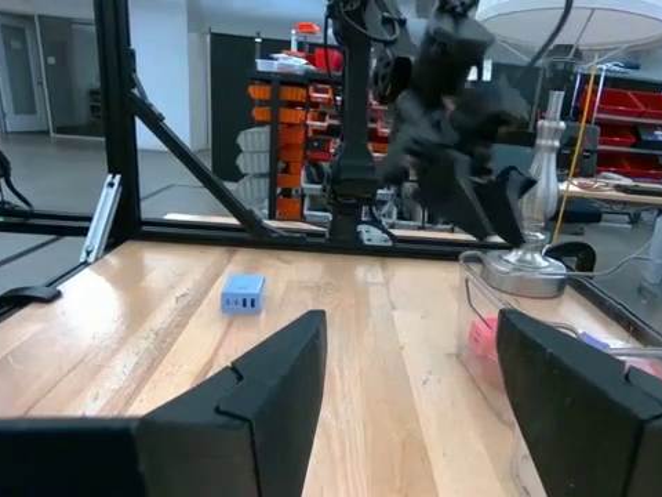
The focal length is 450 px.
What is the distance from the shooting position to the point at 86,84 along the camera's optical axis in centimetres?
522.1

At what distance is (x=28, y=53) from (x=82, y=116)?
75.9 cm

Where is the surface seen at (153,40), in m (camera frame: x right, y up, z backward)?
(-1.794, 2.115, -4.677)

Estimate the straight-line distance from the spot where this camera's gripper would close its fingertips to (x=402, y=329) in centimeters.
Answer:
42.1

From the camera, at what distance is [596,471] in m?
0.06

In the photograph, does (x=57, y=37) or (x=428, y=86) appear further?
(x=57, y=37)

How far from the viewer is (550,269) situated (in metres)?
0.64

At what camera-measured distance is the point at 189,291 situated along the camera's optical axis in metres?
0.58

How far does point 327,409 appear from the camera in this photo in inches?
14.79

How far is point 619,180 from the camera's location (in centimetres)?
246.5

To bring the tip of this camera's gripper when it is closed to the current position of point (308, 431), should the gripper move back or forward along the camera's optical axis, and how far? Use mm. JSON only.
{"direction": "back", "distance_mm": 20}

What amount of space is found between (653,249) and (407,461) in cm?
335.3

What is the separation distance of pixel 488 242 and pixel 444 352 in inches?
15.64

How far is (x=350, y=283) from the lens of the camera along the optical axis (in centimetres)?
63.9

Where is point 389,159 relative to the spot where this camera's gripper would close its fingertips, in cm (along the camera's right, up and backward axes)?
(3.1, 9.5, -27.2)

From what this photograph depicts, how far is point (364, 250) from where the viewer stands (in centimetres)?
75.6

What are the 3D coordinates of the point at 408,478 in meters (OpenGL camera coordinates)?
(0.055, -0.162, -0.309)

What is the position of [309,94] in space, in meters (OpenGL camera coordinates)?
(-0.116, 0.867, -2.530)

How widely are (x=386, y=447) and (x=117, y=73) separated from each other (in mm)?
631

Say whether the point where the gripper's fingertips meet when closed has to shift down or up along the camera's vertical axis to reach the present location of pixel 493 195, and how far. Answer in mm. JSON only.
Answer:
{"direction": "up", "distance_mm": 71}

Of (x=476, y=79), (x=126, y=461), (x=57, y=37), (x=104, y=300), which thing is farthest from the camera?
(x=57, y=37)

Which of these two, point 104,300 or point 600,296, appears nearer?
point 104,300

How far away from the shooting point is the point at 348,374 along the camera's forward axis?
16.73 inches

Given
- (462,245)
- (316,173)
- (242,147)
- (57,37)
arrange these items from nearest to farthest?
(462,245)
(316,173)
(242,147)
(57,37)

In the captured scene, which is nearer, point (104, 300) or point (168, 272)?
point (104, 300)

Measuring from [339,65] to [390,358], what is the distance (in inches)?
18.52

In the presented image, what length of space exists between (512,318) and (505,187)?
35.3cm
